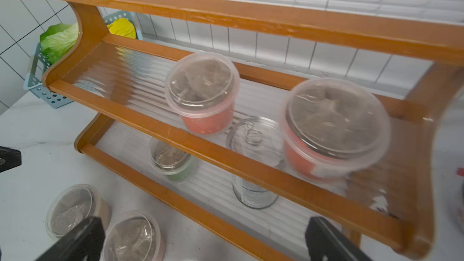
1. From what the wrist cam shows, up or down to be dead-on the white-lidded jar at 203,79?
Up
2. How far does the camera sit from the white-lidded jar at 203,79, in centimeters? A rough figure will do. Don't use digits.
Twenty-two centimetres
